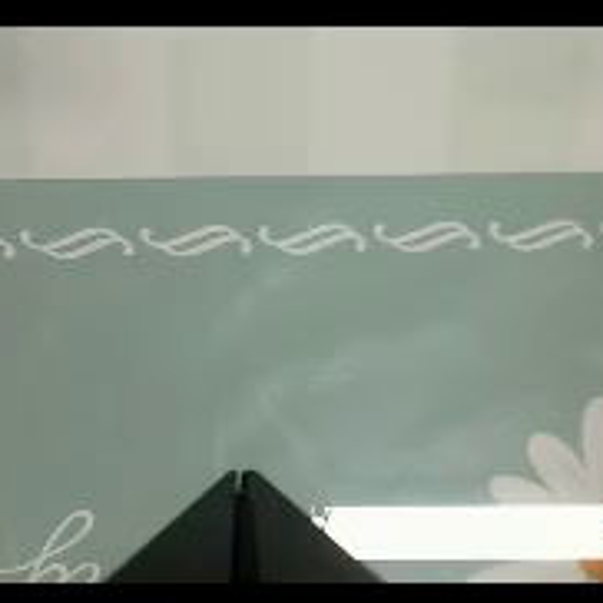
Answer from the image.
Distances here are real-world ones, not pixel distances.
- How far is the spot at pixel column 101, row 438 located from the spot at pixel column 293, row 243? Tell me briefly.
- roughly 96 millimeters
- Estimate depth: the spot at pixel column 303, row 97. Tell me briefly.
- About 234 millimeters.
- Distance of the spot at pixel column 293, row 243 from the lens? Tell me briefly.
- Roughly 248 millimeters.
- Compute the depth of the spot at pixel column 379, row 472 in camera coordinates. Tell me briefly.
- Somewhere near 277 millimeters.
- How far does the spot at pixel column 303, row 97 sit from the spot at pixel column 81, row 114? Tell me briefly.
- ~67 millimeters
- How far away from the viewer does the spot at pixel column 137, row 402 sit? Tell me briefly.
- 257 millimeters or so.
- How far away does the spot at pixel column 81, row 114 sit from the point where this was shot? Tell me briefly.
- Roughly 227 millimeters from the viewpoint.
